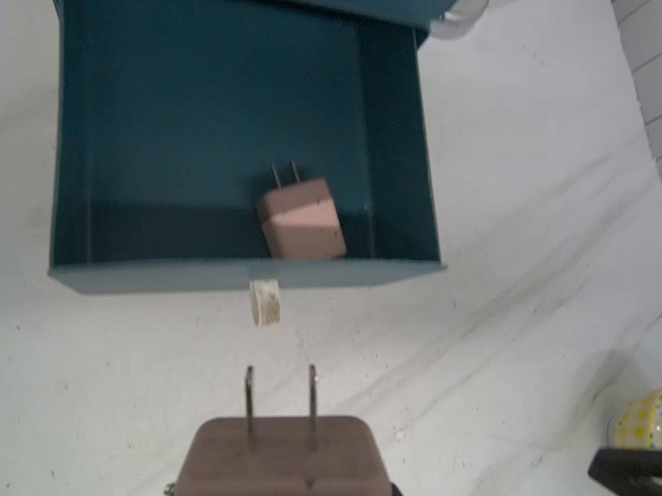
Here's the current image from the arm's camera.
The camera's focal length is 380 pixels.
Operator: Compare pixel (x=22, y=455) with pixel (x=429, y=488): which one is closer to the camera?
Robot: pixel (x=22, y=455)
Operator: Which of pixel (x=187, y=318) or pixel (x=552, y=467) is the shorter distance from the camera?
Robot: pixel (x=187, y=318)
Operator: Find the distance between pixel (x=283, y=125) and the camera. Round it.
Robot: ~25 centimetres
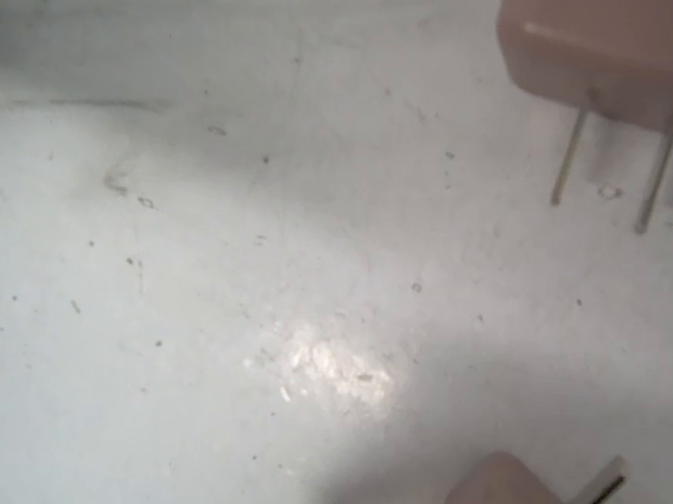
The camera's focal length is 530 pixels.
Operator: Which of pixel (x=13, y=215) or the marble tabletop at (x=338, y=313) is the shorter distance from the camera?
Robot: the marble tabletop at (x=338, y=313)
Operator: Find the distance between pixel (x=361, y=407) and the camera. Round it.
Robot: ~10 centimetres
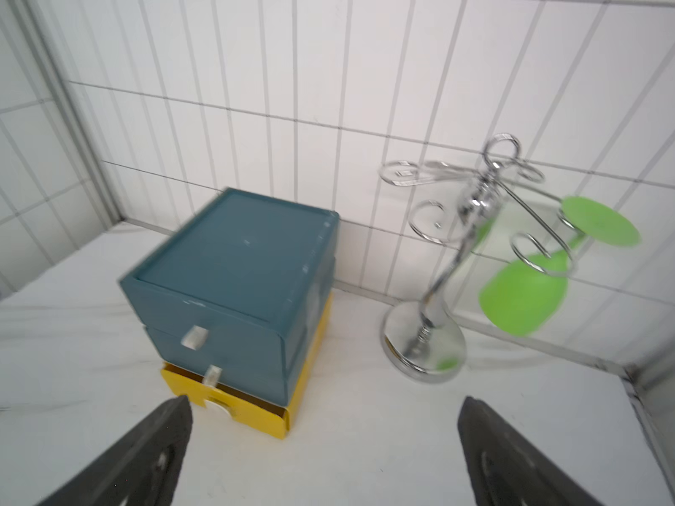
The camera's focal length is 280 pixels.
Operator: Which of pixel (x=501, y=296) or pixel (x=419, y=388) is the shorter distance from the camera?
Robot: pixel (x=501, y=296)
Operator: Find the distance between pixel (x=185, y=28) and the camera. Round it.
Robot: ~45 centimetres
